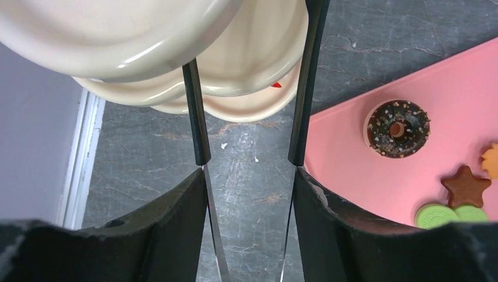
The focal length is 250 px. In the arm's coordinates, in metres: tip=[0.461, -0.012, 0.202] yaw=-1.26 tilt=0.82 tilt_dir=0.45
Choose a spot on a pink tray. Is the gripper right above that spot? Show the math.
Pink tray: at (389, 185)
Going straight down, the gripper lands at: (271, 145)
Offset right in the image: about 0.148 m
Offset up in the image: about -0.050 m
Image right, in the arm's axes = (cos(yaw), sin(yaw)) = (cos(-1.26), sin(-1.26)) = (0.306, -0.952)
Image up, in the arm's axes = (-sin(yaw), cos(yaw)) = (0.952, 0.306)
Move = offset right * image right + offset up * image up = 0.148 * (0.306, -0.952) + (-0.050) * (0.952, 0.306) = (-0.002, -0.156) m
New position = tip + move = (0.461, -0.012) + (-0.002, -0.156) = (0.459, -0.168) m
Distance to move = sqrt((-0.002)^2 + (-0.156)^2) = 0.156 m
Lined up (within 0.02 m)? 0.156 >= 0.02, so no
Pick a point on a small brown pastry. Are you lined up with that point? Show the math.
Small brown pastry: at (465, 186)
Going straight down, the gripper lands at: (271, 145)
Offset right in the image: about 0.228 m
Offset up in the image: about -0.046 m
Image right, in the arm's axes = (cos(yaw), sin(yaw)) = (cos(-1.26), sin(-1.26)) = (0.306, -0.952)
Image up, in the arm's axes = (-sin(yaw), cos(yaw)) = (0.952, 0.306)
Move = offset right * image right + offset up * image up = 0.228 * (0.306, -0.952) + (-0.046) * (0.952, 0.306) = (0.026, -0.231) m
New position = tip + move = (0.461, -0.012) + (0.026, -0.231) = (0.487, -0.243) m
Distance to move = sqrt(0.026^2 + (-0.231)^2) = 0.232 m
Lined up (within 0.02 m)? 0.232 >= 0.02, so no
